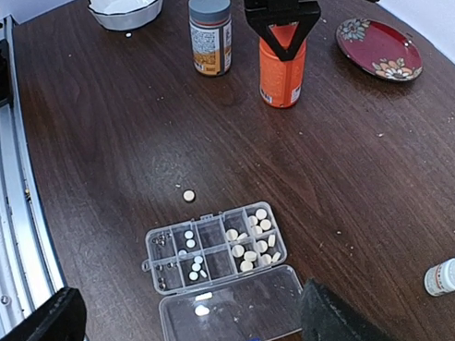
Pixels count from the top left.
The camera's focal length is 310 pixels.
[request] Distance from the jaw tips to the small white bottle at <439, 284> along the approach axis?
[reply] 7.9 cm more.
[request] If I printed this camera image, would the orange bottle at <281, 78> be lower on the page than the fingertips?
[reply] No.
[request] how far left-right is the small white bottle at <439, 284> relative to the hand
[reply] 25.0 cm to the right.
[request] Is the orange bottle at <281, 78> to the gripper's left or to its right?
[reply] I'm going with right.
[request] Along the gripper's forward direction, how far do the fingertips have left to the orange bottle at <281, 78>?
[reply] 28.8 cm more.
